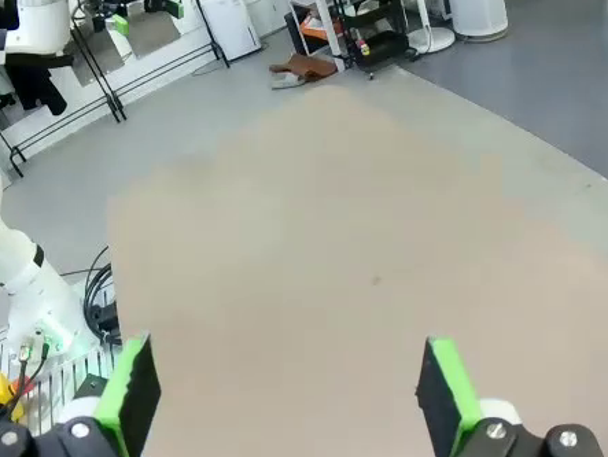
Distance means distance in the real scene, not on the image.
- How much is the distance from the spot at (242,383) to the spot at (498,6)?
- Approx. 3.10 meters
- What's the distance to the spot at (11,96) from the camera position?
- Approx. 3.38 meters
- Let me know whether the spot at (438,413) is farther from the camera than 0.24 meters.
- Nope
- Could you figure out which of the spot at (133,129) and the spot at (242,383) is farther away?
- The spot at (133,129)
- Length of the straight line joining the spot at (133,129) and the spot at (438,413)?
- Approx. 3.69 meters
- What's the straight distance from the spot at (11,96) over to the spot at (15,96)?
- Approx. 0.04 meters
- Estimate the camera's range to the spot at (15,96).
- Approx. 3.41 meters
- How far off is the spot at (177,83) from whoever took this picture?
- Approx. 3.94 meters
